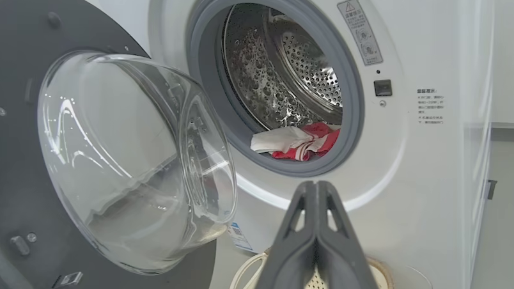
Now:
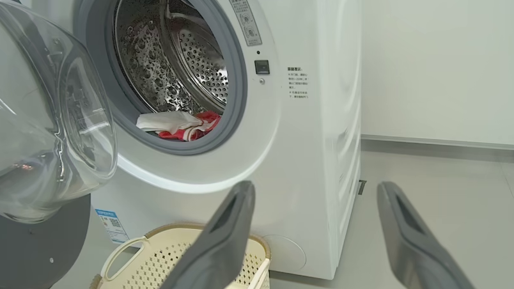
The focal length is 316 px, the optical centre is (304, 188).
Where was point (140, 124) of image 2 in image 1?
[254, 146]
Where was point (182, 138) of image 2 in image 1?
[294, 158]
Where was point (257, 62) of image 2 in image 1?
[377, 83]
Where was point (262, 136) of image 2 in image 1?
[382, 161]
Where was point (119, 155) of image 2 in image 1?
[237, 174]
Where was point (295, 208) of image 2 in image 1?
[418, 237]
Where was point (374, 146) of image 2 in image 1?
[505, 135]
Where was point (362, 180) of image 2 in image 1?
[492, 180]
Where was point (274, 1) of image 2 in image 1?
[403, 12]
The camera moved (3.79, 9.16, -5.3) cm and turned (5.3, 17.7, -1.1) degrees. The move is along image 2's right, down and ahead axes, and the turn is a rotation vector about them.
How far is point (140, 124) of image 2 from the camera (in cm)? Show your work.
In image 1: (254, 146)
Lens distortion: small
With the camera's turn undone = (254, 146) rotated by (-5.3, -17.7, 1.1) degrees = (147, 171)
Shift in y = 171 − 124 = 47 px
Pixels from centre = 171 − 188 = -17 px
Depth = (focal length × move down − pixels from centre × move ahead) ÷ shift = (316 × 9.16 − (-17) × (-5.3)) ÷ 47 = (2894.56 − 90.1) ÷ 47 = 2804.46 ÷ 47 = 59.7 cm
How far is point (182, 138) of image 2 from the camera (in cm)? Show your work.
In image 1: (294, 158)
Lens distortion: small
With the camera's turn undone = (294, 158) rotated by (-5.3, -17.7, 1.1) degrees = (193, 185)
Shift in y = 185 − 138 = 47 px
Pixels from centre = 185 − 188 = -3 px
Depth = (focal length × move down − pixels from centre × move ahead) ÷ shift = (316 × 9.16 − (-3) × (-5.3)) ÷ 47 = (2894.56 − 15.9) ÷ 47 = 2878.66 ÷ 47 = 61.2 cm
